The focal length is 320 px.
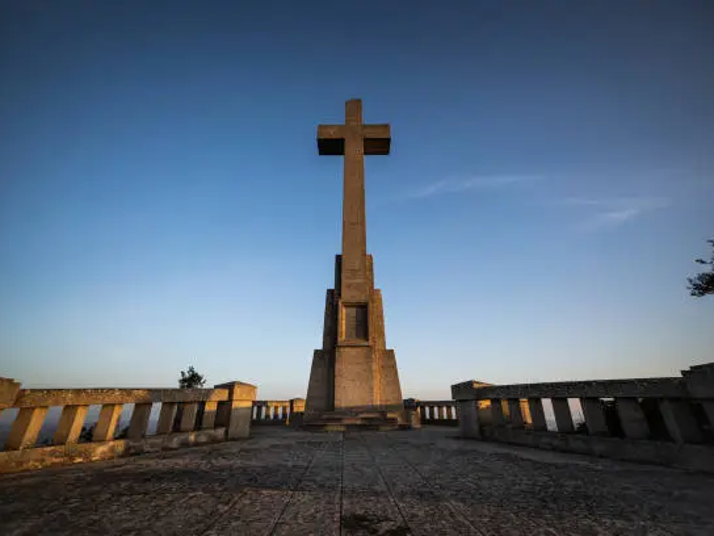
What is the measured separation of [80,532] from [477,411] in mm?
7828

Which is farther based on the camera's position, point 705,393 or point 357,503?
point 705,393

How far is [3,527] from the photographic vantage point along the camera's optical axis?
2400mm

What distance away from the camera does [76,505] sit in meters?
2.89

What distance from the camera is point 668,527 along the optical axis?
235 centimetres

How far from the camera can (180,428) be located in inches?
273

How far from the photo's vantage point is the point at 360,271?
45.0 feet

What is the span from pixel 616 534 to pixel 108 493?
4.49 meters

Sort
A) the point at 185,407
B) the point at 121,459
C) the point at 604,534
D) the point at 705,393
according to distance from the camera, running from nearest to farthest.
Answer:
the point at 604,534 < the point at 705,393 < the point at 121,459 < the point at 185,407

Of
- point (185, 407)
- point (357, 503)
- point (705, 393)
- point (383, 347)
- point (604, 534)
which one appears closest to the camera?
point (604, 534)

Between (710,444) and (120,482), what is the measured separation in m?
7.43

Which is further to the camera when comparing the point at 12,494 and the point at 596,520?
the point at 12,494

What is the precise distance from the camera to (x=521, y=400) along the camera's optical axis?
7.22 meters

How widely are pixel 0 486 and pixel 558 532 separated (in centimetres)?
560

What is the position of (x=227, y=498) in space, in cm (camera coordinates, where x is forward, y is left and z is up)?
(305, 124, -222)

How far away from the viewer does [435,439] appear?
7.82 m

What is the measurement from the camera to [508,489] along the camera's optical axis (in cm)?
333

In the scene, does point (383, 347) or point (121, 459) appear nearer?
point (121, 459)

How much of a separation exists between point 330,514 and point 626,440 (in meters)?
4.93

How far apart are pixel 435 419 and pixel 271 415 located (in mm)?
8773

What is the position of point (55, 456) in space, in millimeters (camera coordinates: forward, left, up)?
(4777, 4517, -2841)

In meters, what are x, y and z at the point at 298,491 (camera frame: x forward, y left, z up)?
(3.25, 0.60, -2.30)

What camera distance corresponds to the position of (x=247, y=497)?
3072mm
